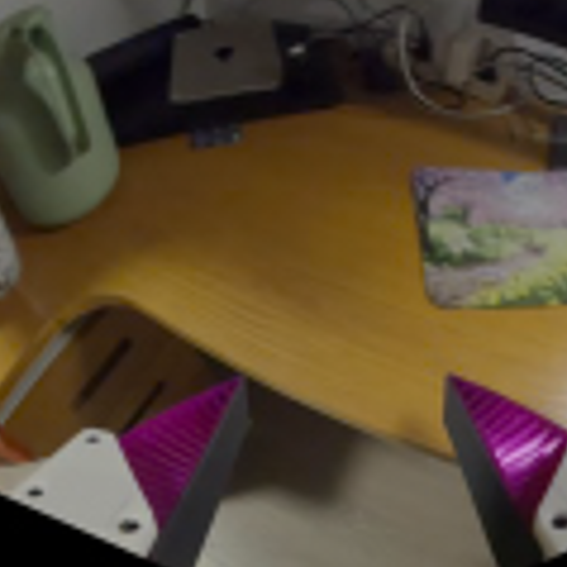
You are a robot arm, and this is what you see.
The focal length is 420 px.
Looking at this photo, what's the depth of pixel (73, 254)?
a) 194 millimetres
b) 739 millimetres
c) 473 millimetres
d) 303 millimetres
c
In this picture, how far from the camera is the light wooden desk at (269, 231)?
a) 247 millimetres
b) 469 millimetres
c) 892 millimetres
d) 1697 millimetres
b
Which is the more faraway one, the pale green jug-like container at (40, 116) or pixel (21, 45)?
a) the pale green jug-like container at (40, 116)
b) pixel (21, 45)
a
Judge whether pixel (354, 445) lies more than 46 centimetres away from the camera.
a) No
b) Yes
b
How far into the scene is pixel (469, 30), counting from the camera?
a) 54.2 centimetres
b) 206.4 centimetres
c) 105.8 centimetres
a
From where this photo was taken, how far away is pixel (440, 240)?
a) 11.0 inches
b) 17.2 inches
b
